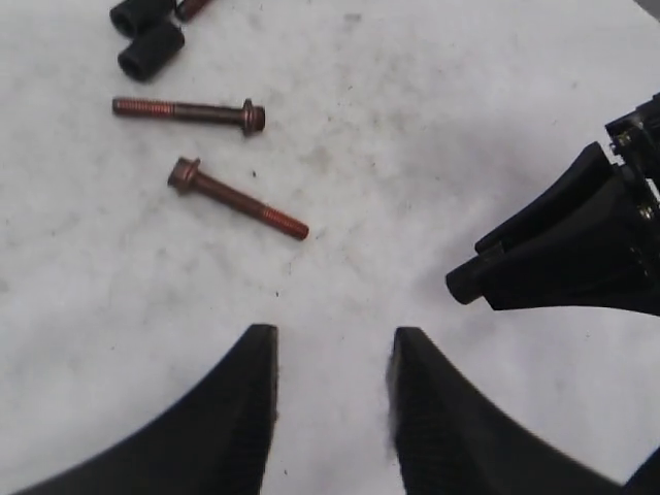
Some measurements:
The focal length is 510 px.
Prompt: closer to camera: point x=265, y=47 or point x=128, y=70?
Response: point x=128, y=70

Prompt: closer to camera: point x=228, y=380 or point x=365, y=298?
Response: point x=228, y=380

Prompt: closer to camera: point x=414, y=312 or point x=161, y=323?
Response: point x=161, y=323

